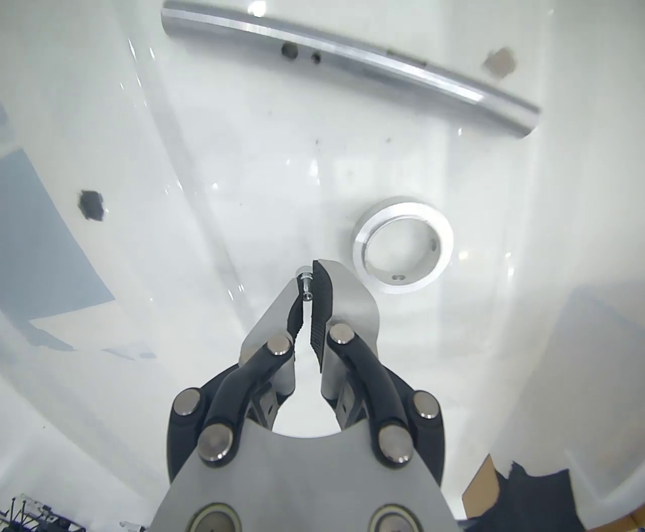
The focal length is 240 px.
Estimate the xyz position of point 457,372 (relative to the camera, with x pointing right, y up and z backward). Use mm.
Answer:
(110, -81, -189)

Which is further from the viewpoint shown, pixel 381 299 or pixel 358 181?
pixel 381 299

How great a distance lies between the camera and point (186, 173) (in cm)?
12.6

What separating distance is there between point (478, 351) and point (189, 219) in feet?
0.710

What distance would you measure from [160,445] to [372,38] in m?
0.405

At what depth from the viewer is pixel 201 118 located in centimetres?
11.3

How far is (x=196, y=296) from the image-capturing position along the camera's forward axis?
164 mm

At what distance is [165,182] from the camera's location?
0.128 m

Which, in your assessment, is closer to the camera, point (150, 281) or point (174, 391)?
point (150, 281)

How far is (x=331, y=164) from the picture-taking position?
121mm

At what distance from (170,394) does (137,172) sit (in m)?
0.195

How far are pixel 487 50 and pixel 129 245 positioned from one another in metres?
0.213

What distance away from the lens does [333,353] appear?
84 millimetres

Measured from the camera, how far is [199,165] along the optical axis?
12.4 centimetres

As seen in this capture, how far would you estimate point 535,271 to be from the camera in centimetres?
14.4

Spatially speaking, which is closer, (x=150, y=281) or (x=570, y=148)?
(x=570, y=148)

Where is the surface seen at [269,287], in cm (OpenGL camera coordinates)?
(-3.1, -1.3, -15.8)
